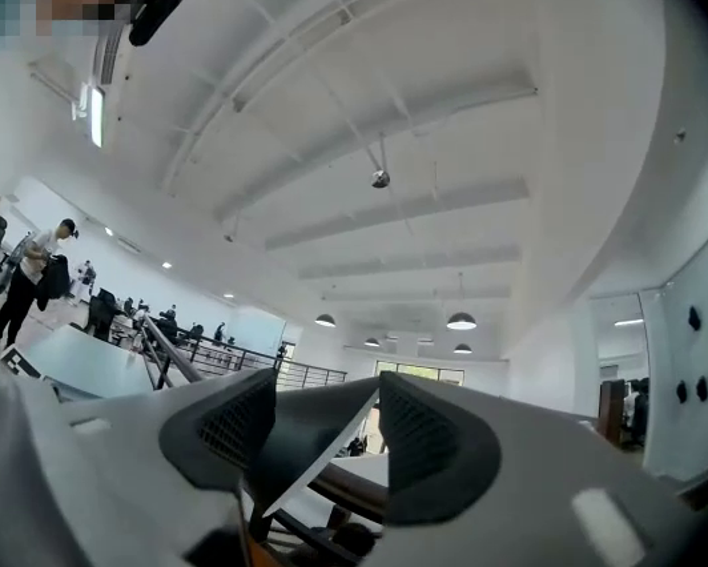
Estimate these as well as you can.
The camera is separated from pixel x=148, y=298 by 4.22 m.
Pixel x=148, y=298 and pixel x=433, y=302 are 8.62 m apart.
Pixel x=397, y=135 appears at a camera distance of 2.26 m.
